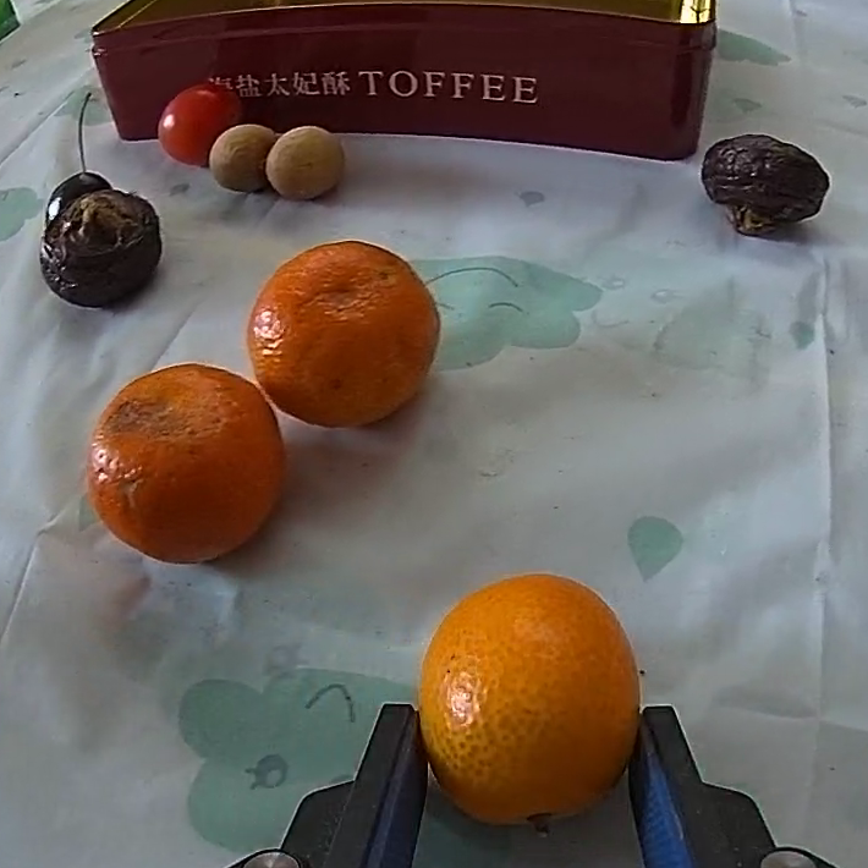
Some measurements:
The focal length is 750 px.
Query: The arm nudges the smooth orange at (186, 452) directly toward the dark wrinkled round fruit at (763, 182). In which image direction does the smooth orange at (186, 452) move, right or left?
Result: right
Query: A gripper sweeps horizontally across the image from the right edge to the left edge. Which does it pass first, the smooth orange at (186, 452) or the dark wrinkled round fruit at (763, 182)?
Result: the dark wrinkled round fruit
